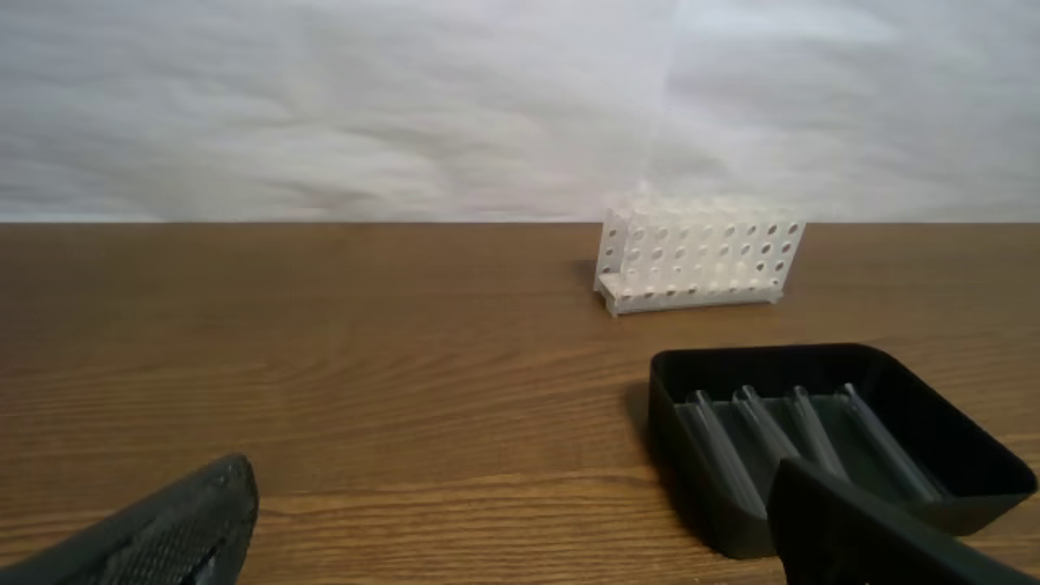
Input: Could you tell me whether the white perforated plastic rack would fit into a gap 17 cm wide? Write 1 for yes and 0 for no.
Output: 1
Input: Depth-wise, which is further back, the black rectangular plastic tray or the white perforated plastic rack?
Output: white perforated plastic rack
